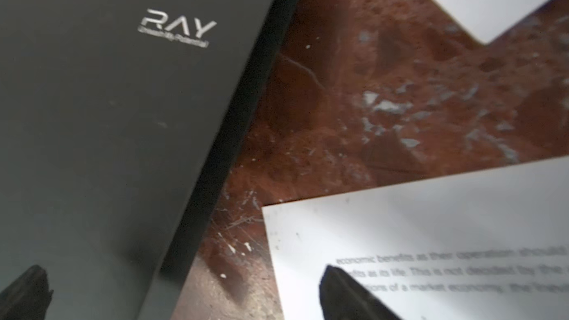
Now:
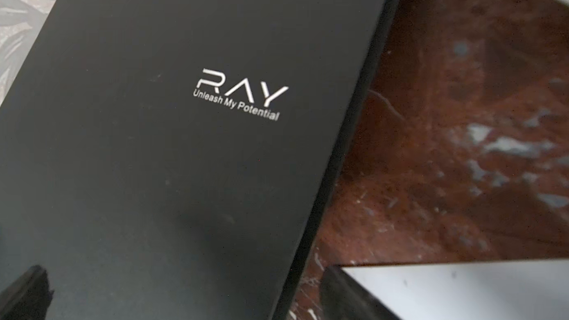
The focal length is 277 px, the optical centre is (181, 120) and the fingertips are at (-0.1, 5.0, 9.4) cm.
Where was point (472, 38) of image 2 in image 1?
[371, 30]
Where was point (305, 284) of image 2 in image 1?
[244, 222]
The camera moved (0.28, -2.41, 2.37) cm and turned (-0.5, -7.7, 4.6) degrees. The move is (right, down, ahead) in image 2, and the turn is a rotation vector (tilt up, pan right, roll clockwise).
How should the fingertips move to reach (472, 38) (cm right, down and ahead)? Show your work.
In image 1: (371, 30)
Lens distortion: small
Corrected for the turn = (371, 30) rotated by (0.5, 7.7, -4.6) degrees = (423, -1)
Shift in x = 423 - 472 = -49 px
Pixels from centre = 423 - 181 = 242 px
Depth = (focal length × move right - pixels from centre × move ahead) / shift = (277 × 0.28 - 242 × 2.37) / (-49) = (77.56 - 573.54) / (-49) = -495.98 / (-49) = 10.1 cm
Right of the camera ≈ 10.7 cm
Down from the camera ≈ -2.8 cm
Offset = (right, down, depth) - fingertips = (10.7, -2.8, 10.1) - (-0.1, 5.0, 9.4) = (10.8, -7.8, 0.7) cm
Between the fingers? no
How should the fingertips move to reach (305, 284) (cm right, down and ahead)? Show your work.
In image 1: (244, 222)
Lens distortion: small
Corrected for the turn = (244, 222) rotated by (0.5, 7.7, -4.6) degrees = (293, 216)
Shift in y = 216 - 284 = -68 px
Pixels from centre = 216 - 120 = 96 px
Depth = (focal length × move down - pixels from centre × move ahead) / shift = (277 × (-2.41) - 96 × 2.37) / (-68) = (-667.57 - 227.52) / (-68) = -895.09 / (-68) = 13.2 cm
Right of the camera ≈ 6.0 cm
Down from the camera ≈ 7.3 cm
Offset = (right, down, depth) - fingertips = (6.0, 7.3, 13.2) - (-0.1, 5.0, 9.4) = (6.1, 2.3, 3.8) cm
Between the fingers? no
